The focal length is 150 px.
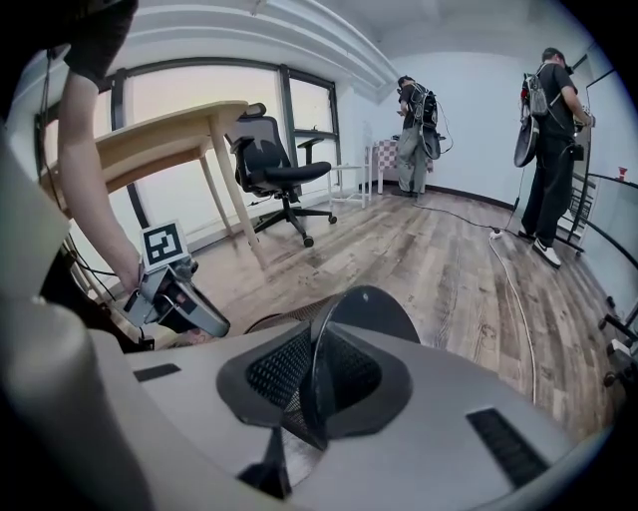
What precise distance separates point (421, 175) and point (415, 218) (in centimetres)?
111.0

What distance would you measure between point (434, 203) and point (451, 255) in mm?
1267

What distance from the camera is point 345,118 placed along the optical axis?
6.028 ft

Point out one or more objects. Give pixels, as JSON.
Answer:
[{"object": "office chair", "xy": [274, 166]}, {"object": "wastebasket", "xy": [375, 304]}, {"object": "table", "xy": [170, 135]}]

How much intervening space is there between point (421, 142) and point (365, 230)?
1.58 metres

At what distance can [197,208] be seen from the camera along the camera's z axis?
1227mm

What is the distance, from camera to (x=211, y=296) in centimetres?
60.9

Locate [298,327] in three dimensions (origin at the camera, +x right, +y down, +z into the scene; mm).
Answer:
(-14, 51, 97)

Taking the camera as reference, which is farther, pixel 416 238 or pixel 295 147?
pixel 295 147

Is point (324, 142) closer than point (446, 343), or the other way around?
point (446, 343)

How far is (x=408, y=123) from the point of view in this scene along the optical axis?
4.570 feet

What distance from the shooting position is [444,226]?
1.00m

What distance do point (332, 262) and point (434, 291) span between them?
1.560 ft

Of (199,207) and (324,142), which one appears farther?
(324,142)

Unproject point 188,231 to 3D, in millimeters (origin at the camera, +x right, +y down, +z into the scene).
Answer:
(-1298, -224, 1220)

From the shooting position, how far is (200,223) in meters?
1.29

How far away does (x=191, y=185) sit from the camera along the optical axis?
3.672 ft

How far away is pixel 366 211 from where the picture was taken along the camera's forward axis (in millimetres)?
1417
